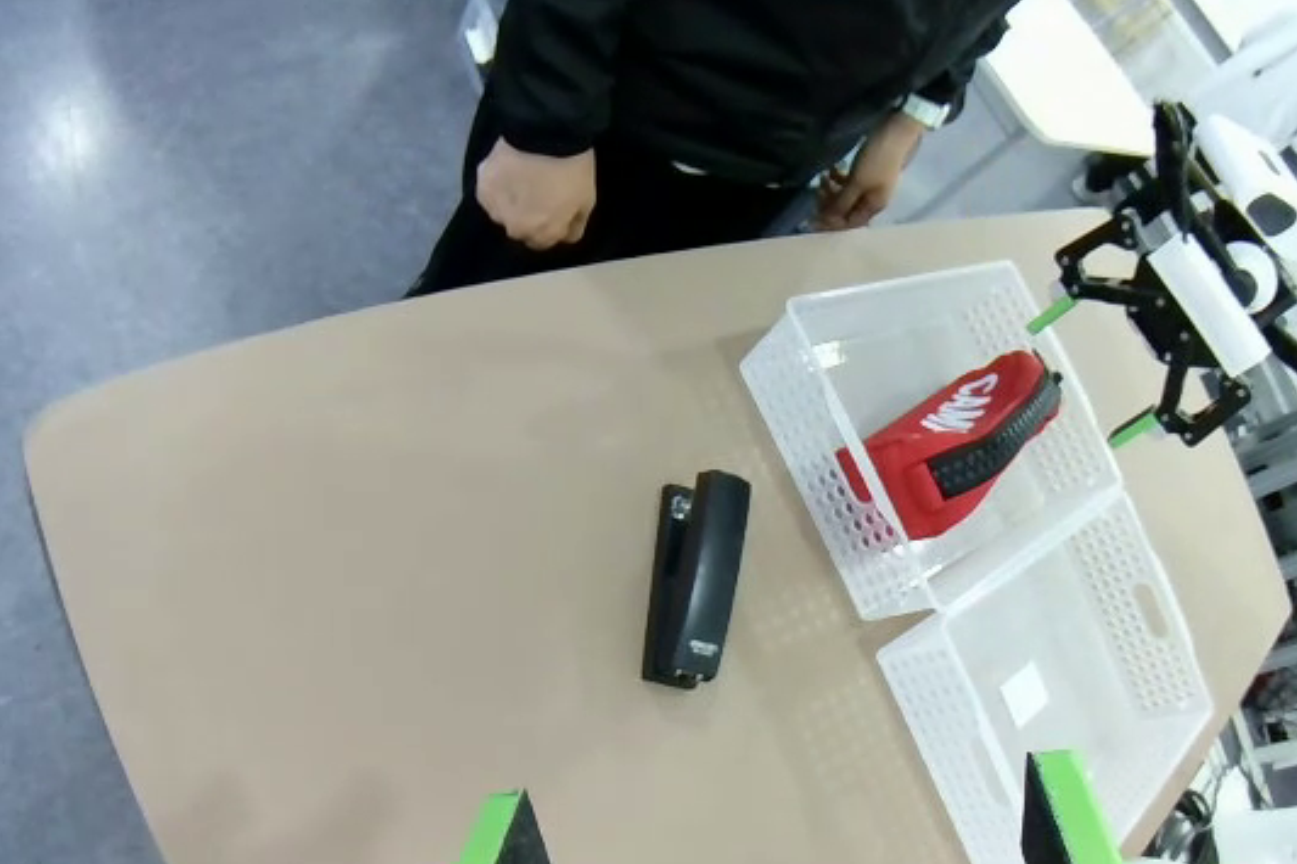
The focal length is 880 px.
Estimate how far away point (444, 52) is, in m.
1.67
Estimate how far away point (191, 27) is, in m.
1.37
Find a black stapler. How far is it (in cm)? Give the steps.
Location: (702, 529)
Edges: (684, 688), (708, 470)
Apparent size = √((708 − 684)² + (688 − 470)²) = 219 px
True size ≈ 11.8 cm
Depth = focal length × true size / apparent size = 880 × 11.8 / 219 = 47.4 cm
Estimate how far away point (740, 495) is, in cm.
48.1
